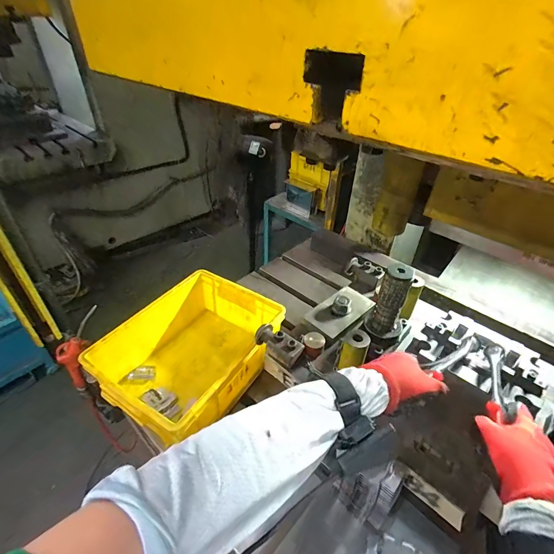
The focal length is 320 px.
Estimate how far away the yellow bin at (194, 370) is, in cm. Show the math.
Opposite edges: (117, 408), (271, 300)
Physical size parallel to the image plane ≈ 40.6 cm
Size in pixels = √((271 - 117)² + (408 - 300)²) = 188 px
Distance from the camera = focal length × physical size / size in pixels = 320 × 40.6 / 188 = 69.1 cm
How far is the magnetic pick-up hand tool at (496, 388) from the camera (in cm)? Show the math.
Opposite edges: (490, 344), (510, 423)
Physical size parallel to the image plane ≈ 11.3 cm
Size in pixels = √((510 - 490)² + (423 - 344)²) = 81 px
Distance from the camera = focal length × physical size / size in pixels = 320 × 11.3 / 81 = 44.6 cm
